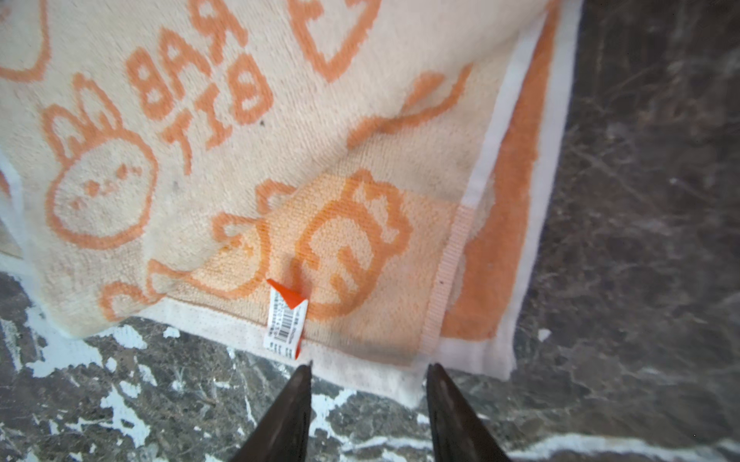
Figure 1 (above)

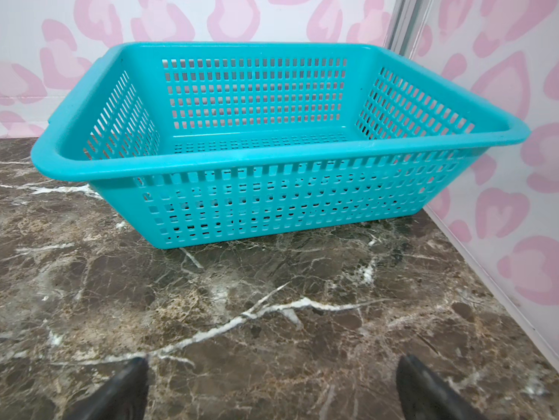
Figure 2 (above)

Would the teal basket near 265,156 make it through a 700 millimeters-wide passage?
Yep.
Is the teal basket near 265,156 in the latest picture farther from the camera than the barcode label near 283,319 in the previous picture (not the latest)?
Yep.
